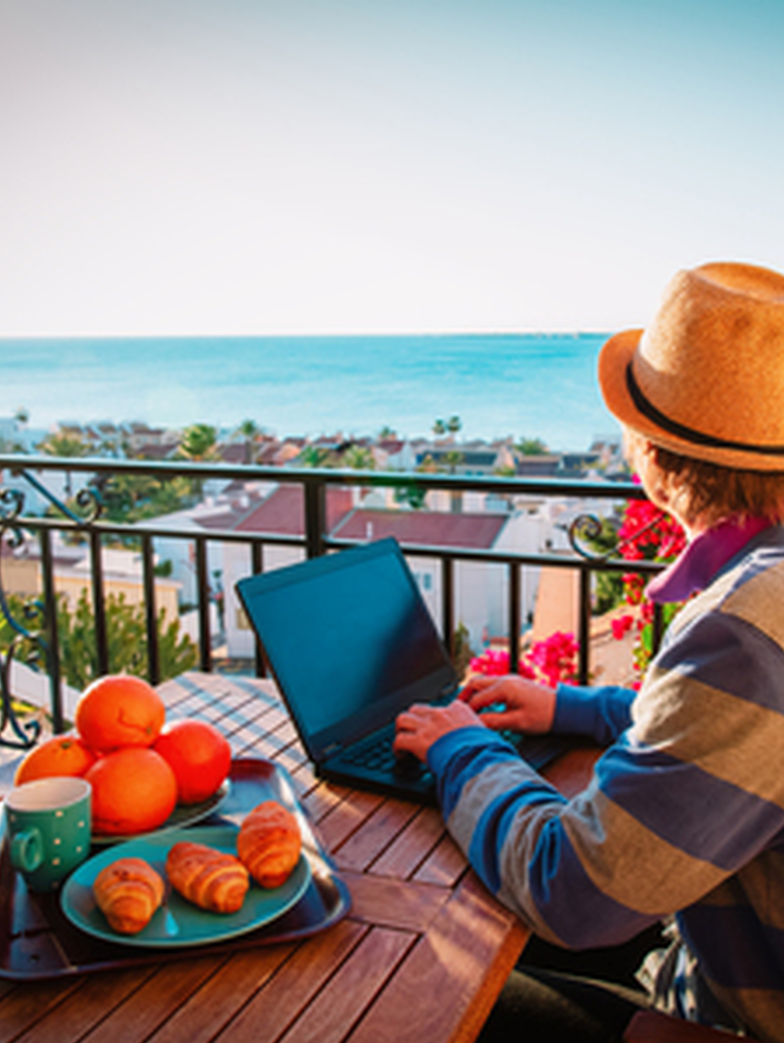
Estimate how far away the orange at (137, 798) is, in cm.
98.6
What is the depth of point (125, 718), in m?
1.021
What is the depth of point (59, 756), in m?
1.014
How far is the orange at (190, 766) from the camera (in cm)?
106.8
